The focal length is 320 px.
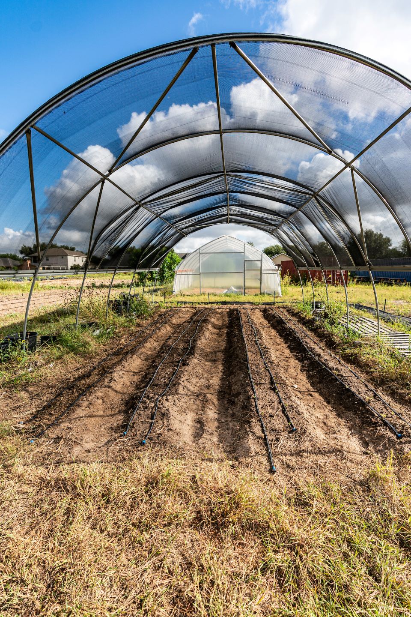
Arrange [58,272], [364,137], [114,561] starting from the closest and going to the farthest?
[114,561]
[364,137]
[58,272]

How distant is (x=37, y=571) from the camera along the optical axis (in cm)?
208

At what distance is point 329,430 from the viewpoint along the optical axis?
3.84 metres

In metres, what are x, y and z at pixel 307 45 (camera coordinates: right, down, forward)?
(0.98, -2.52, 3.12)

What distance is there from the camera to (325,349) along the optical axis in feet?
23.0

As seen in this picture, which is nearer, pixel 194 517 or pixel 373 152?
pixel 194 517

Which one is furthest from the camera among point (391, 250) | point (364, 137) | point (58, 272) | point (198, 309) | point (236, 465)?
point (198, 309)

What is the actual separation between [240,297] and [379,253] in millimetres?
9285

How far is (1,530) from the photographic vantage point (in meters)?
2.36

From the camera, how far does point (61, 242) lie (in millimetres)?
6211

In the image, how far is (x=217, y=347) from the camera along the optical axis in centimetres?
762

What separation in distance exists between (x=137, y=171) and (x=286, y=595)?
6.06 metres

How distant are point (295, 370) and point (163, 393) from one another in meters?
2.60

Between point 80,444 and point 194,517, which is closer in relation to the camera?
point 194,517

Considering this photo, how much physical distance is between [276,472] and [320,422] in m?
1.29

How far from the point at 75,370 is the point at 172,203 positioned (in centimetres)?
493

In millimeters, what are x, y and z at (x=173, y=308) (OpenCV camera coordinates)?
(-1251, 8, 12555)

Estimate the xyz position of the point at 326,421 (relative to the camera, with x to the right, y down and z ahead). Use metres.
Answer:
(1.51, 1.42, 4.08)

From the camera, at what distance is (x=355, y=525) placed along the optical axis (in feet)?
7.76

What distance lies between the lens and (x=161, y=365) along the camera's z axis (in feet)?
19.5

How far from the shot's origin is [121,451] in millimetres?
3361

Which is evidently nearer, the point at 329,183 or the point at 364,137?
the point at 364,137

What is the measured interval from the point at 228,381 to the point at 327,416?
170 cm
